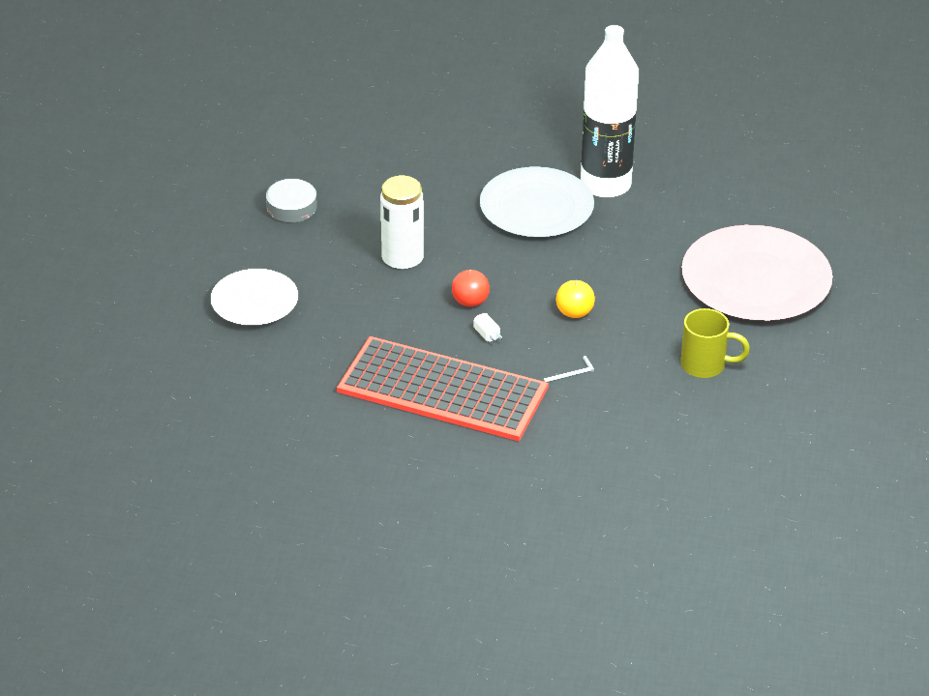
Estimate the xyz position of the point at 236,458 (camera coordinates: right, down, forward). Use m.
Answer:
(-0.343, 0.167, 3.493)

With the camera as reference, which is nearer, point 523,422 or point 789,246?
point 523,422

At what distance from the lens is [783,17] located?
439.9 cm

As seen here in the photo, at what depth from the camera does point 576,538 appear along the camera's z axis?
3371 millimetres

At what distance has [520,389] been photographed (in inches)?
141.23

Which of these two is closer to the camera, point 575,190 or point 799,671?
point 799,671

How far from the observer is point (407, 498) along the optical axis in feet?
11.258

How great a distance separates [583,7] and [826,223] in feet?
2.515

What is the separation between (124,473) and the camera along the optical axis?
11.379ft

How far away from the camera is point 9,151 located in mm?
4069

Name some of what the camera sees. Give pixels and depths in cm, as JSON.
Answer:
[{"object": "mug", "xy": [707, 343], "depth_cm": 358.7}, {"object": "plug", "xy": [487, 328], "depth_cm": 368.0}]

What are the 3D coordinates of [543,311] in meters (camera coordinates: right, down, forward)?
(0.127, -0.059, 3.752)

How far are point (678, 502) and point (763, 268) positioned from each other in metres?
0.568

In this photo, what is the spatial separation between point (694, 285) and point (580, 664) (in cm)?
82.3

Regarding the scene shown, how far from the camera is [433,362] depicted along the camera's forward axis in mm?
3633

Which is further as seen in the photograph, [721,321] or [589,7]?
[589,7]

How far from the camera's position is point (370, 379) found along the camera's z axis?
3.602 metres

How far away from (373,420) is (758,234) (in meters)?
0.770
